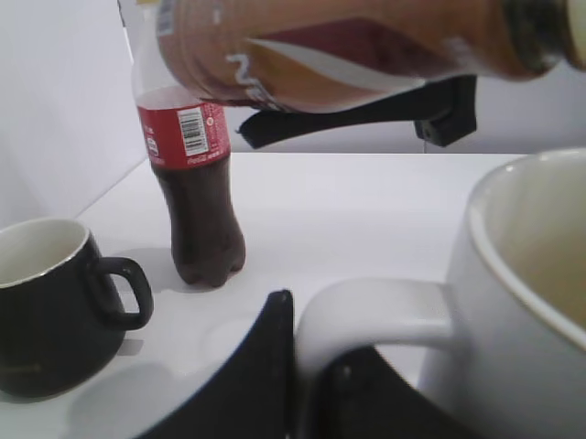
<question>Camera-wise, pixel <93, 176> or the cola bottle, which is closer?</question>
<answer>Between the cola bottle and pixel <93, 176>, the nearer to the camera turns out to be the cola bottle.</answer>
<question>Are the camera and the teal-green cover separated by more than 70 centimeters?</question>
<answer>I can't see the teal-green cover here.</answer>
